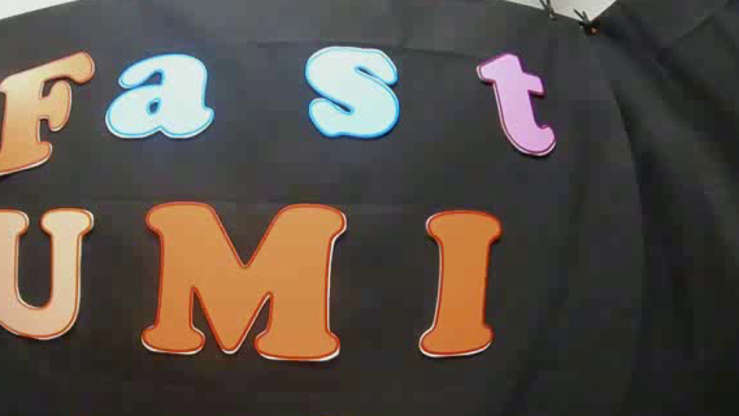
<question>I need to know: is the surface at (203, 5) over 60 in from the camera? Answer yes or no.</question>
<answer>no</answer>
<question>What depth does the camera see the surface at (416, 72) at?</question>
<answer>about 32.3 in</answer>
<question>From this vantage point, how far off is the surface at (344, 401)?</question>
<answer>about 26.9 in</answer>
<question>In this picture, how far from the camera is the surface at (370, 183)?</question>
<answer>about 29.7 in</answer>
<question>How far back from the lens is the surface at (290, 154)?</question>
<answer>about 29.2 in</answer>
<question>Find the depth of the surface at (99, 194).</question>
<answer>about 26.5 in</answer>
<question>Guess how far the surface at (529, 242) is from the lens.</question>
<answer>about 31.0 in</answer>
